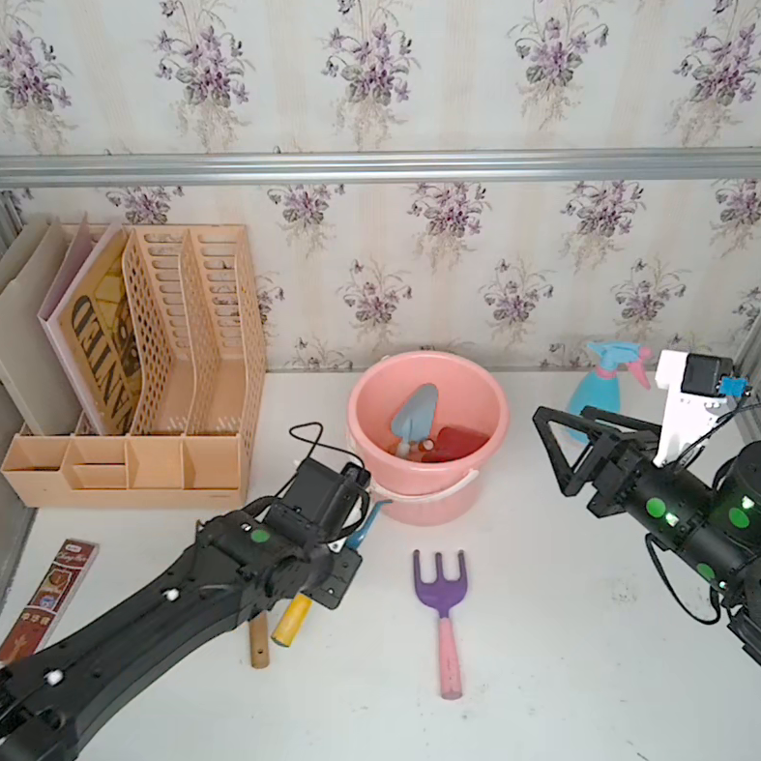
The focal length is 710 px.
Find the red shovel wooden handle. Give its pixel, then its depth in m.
(451, 443), 0.996 m
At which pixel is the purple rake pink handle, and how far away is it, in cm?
(444, 592), 95.4 cm
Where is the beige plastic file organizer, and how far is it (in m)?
(195, 316), 1.080 m
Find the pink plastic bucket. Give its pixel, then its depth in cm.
(425, 426), 104.5 cm
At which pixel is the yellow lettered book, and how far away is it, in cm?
(100, 330), 97.2 cm
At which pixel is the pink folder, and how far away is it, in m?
(86, 250), 0.948 m
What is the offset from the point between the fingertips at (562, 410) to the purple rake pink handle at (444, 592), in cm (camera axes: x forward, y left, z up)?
32.1, 8.0, -23.3
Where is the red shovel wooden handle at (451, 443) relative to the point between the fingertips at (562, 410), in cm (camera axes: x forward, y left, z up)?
36.4, 6.7, -3.2
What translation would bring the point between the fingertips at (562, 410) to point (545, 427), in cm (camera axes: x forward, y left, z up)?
-3.7, 2.3, -1.6
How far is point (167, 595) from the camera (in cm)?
51.4
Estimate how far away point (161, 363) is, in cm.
116.5
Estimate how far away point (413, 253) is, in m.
1.107
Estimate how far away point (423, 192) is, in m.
1.040
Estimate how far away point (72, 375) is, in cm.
93.0
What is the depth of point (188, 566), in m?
0.534
